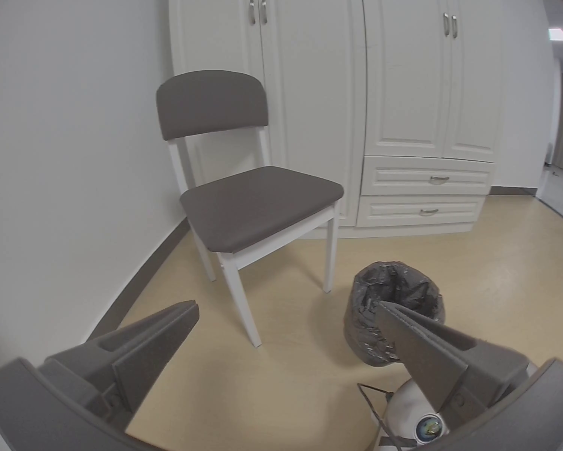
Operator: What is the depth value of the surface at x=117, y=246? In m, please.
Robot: 0.655
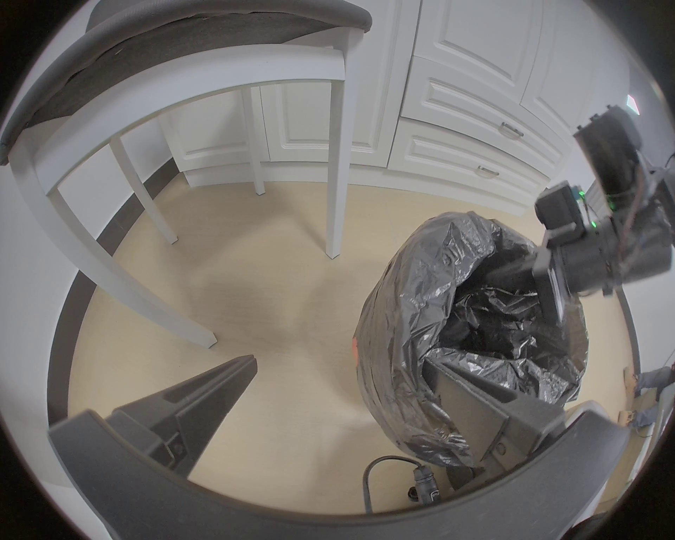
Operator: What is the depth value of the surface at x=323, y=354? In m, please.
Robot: 0.317
